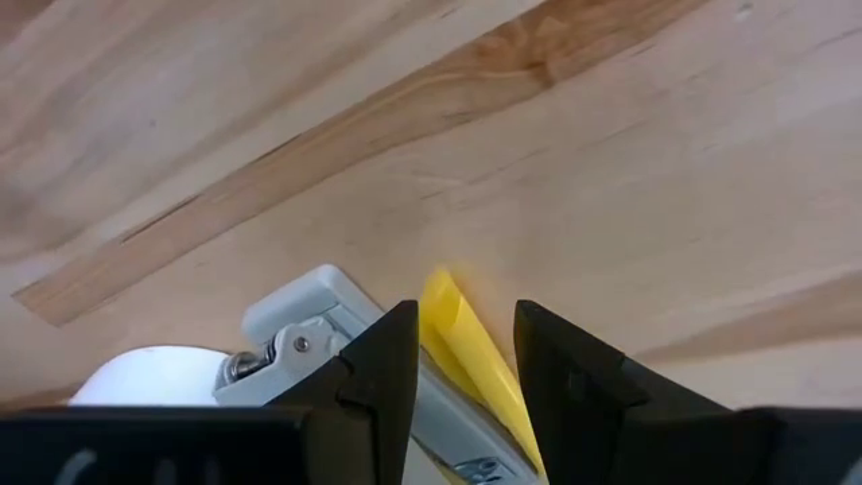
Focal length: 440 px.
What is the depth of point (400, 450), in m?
0.078
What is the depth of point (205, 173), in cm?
10.0
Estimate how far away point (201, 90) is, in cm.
8.9
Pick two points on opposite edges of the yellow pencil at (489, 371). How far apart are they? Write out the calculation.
Actual size ≈ 1.6 cm
Edges: (462, 389), (506, 361)
Size in the image = √((506 − 462)² + (389 − 361)²) = 52 px
